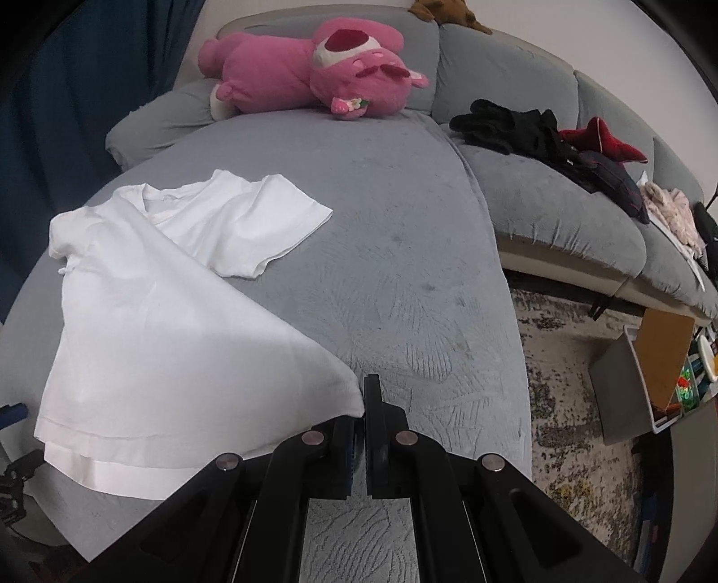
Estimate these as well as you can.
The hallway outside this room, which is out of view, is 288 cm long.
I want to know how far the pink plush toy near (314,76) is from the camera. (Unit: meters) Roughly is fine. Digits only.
0.49
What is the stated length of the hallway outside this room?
The stated length of the hallway is 288 cm.
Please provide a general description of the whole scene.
A white short-sleeved shirt lies on a grey upholstered sofa, with the black jaws of a gripper at its lower edge. A large pink plush toy rests at the far end of the seat, and dark, red and pale pink fabric items lie on the sofa to the right. A patterned rug and a grey bin are visible on the floor, and a dark blue curtain hangs on the left.
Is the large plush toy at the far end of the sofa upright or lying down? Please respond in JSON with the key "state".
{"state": "lying down"}
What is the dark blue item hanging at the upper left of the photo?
A curtain
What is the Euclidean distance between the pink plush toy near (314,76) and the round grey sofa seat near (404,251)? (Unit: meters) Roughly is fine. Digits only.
0.58
